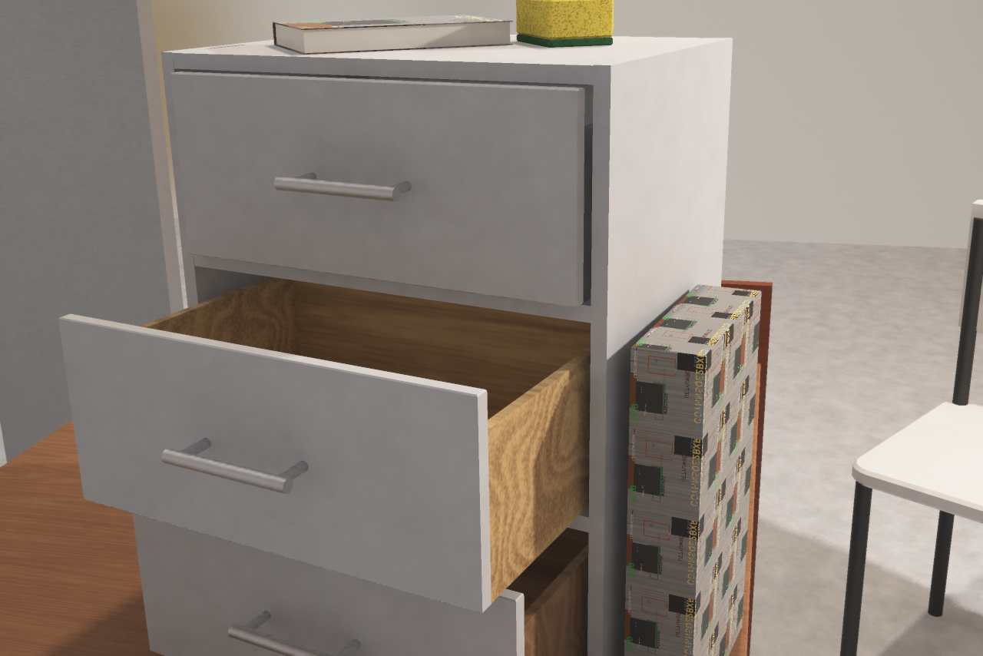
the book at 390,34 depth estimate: 0.917 metres
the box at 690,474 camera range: 0.824 metres
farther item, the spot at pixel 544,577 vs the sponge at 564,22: the spot at pixel 544,577
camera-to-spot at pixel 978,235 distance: 2.052 metres
